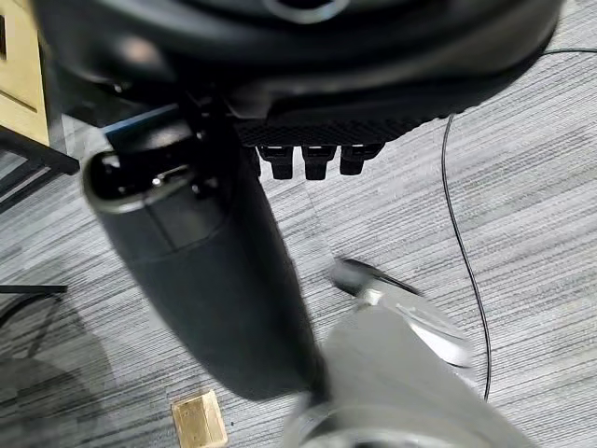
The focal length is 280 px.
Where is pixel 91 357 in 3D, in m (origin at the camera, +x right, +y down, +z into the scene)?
(-0.577, 0.348, 0.785)

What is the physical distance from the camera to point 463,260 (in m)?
0.590

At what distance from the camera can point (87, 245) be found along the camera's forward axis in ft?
2.857

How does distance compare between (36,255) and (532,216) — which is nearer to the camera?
(532,216)

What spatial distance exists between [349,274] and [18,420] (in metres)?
1.081

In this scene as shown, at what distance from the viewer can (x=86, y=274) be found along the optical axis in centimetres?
84.8

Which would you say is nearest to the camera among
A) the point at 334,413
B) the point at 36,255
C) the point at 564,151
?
the point at 334,413

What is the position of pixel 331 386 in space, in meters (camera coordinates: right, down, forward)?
(0.014, 0.066, 0.120)

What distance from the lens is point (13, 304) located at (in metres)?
0.901

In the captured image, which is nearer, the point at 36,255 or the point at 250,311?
the point at 250,311

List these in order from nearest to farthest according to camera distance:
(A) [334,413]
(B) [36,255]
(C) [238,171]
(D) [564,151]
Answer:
(C) [238,171], (A) [334,413], (D) [564,151], (B) [36,255]

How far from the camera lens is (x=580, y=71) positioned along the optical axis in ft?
1.909

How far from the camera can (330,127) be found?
0.069 meters

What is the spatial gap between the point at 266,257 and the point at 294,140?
0.111 ft

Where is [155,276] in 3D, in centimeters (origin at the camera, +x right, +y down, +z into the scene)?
(-3.1, 1.0, 6.1)

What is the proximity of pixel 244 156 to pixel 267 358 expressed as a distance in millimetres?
53

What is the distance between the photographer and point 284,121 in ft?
0.209

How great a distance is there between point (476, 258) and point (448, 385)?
542 mm

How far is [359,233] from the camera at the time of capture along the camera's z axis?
0.652 m

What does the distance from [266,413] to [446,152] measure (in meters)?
0.720

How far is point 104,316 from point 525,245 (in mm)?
1061

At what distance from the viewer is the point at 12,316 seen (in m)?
0.896

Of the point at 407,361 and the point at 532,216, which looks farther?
the point at 532,216
